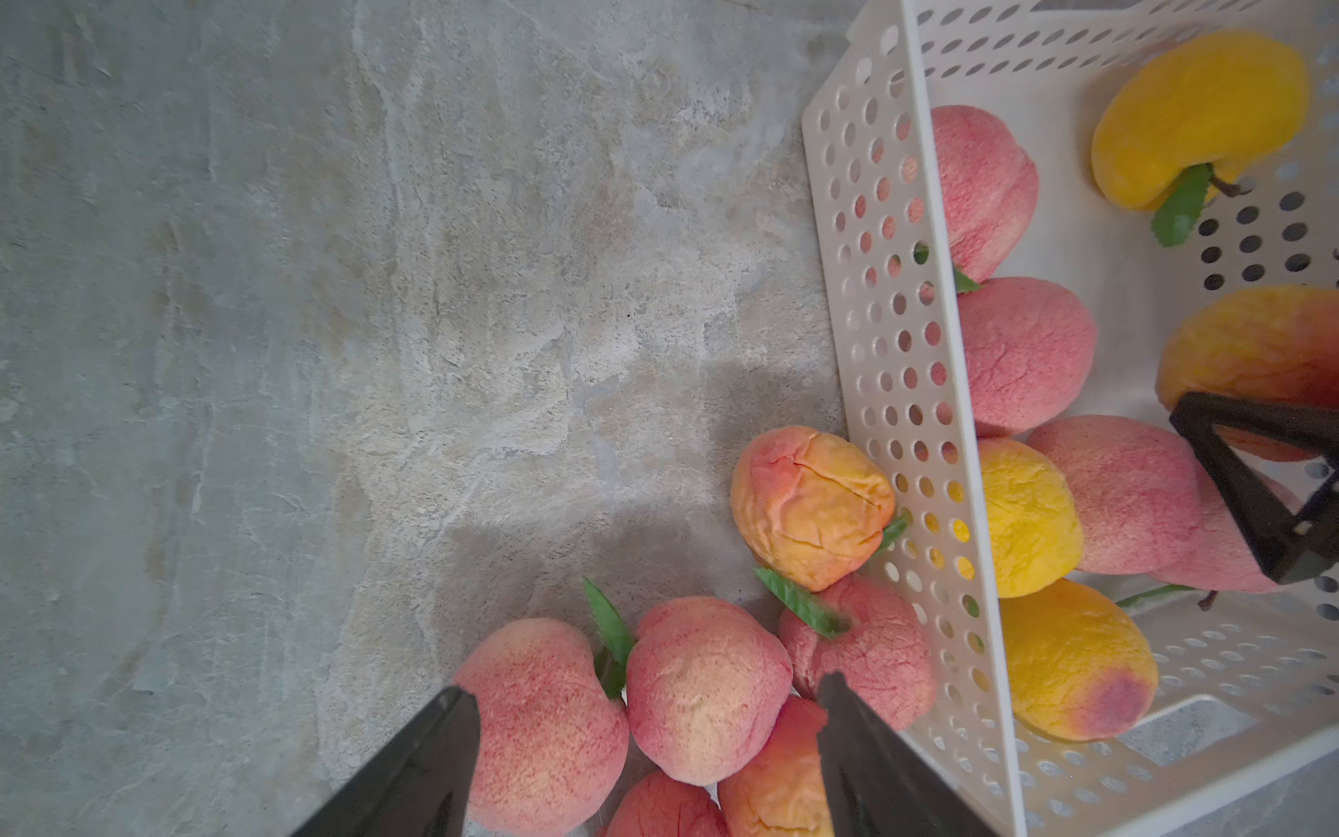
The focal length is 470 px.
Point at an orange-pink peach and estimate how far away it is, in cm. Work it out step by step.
Location: (708, 667)
Edge pixels: (630, 657), (773, 723)
Size in the image = sqrt((773 - 630)**2 + (723 - 657)**2) = 157 px
Real size ~ 5.9 cm
Distance = focal length * real size / size in the image = 470 * 5.9 / 157 = 17.7 cm
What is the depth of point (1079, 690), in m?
0.204
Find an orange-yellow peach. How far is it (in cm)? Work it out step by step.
Location: (811, 495)
Edge pixels: (738, 463), (878, 545)
Size in the image = sqrt((878 - 738)**2 + (545 - 463)**2) = 162 px
Real size ~ 6.7 cm
Distance = focal length * real size / size in the image = 470 * 6.7 / 162 = 19.4 cm
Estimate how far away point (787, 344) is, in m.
0.241
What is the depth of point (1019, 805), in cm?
17.8
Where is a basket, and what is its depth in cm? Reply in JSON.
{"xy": [1067, 780], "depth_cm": 20.3}
